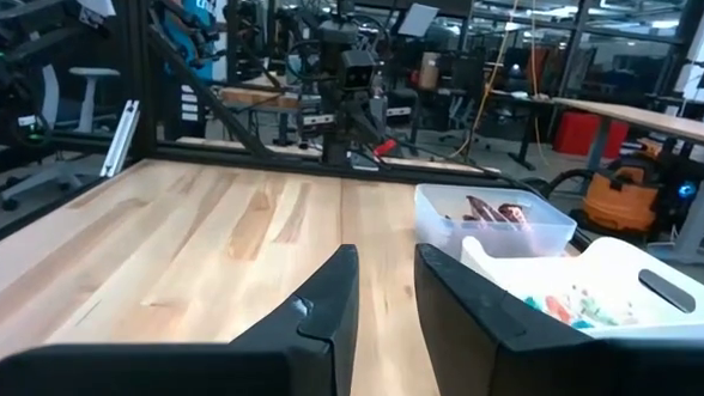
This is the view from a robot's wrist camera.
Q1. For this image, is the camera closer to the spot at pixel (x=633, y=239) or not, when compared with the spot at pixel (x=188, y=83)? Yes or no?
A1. No

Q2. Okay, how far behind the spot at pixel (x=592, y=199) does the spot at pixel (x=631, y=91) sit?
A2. 1.09 m behind.

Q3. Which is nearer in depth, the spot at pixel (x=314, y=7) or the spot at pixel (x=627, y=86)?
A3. The spot at pixel (x=314, y=7) is the nearer one.

